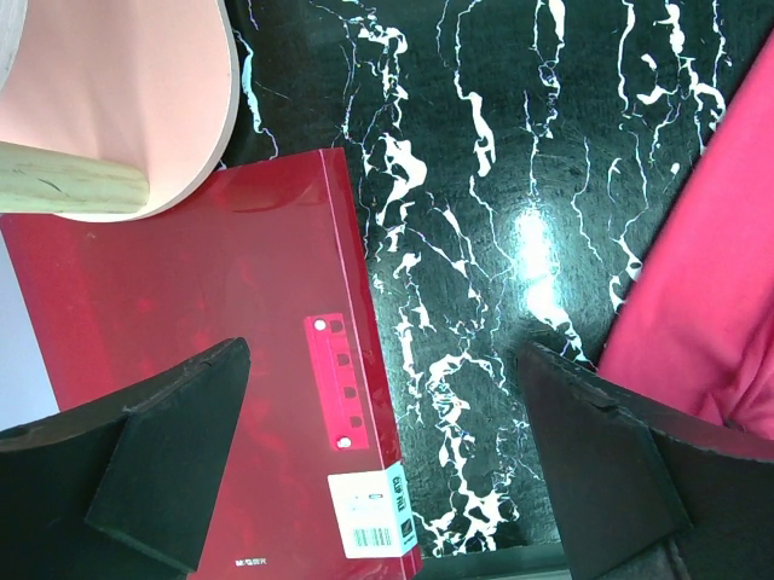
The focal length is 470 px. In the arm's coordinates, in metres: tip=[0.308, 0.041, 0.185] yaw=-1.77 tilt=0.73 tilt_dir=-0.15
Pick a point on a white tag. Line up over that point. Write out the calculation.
White tag: pixel (371, 504)
Spot straight below the gripper: (397, 287)
Error right in the picture ≈ -0.016 m
Error up in the picture ≈ -0.157 m
Picture right, in the arm's axes = (cos(yaw), sin(yaw)) = (cos(-1.77), sin(-1.77)) = (-0.198, -0.980)
Picture up, in the arm's axes = (-sin(yaw), cos(yaw)) = (0.980, -0.198)
Move = error right * picture right + error up * picture up = -0.016 * (-0.198, -0.980) + (-0.157) * (0.980, -0.198) = (-0.151, 0.047) m
Target = tip + move = (0.308, 0.041) + (-0.151, 0.047) = (0.157, 0.088) m
Distance to move = sqrt((-0.151)^2 + 0.047^2) = 0.158 m
Lined up before moving (within 0.02 m)? 0.158 >= 0.02, so no
